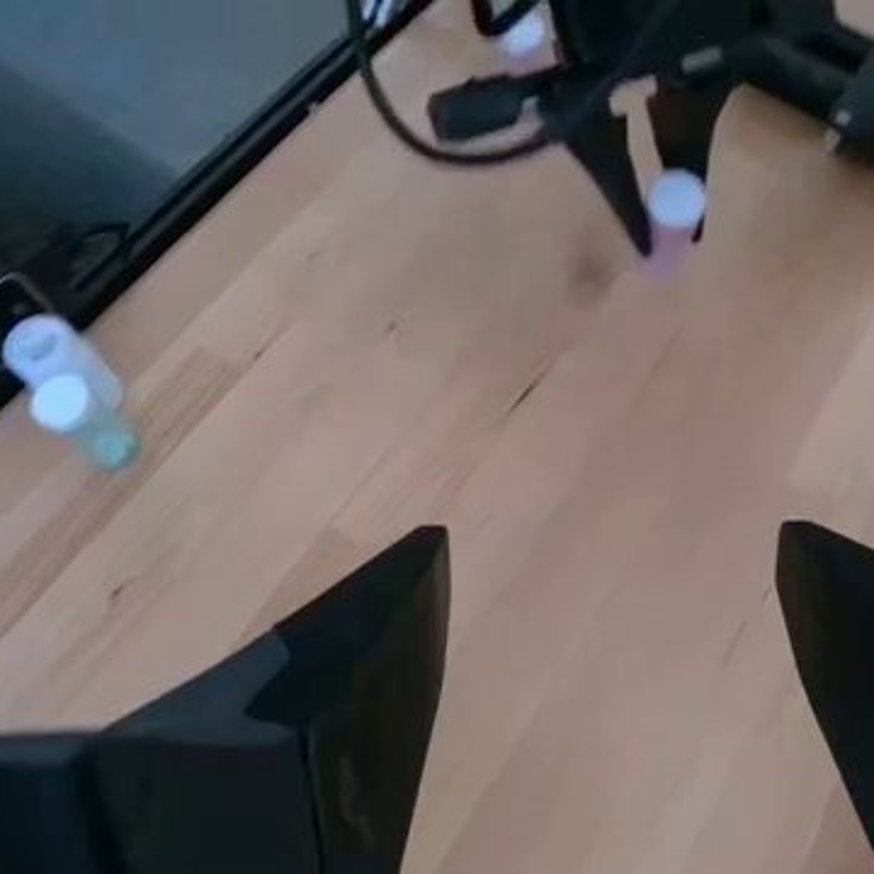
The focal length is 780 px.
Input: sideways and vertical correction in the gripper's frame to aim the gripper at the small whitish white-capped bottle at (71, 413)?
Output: Shift 23.8 cm left and 6.6 cm down.
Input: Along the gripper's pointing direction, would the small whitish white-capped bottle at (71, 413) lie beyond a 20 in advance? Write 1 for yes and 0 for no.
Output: 0
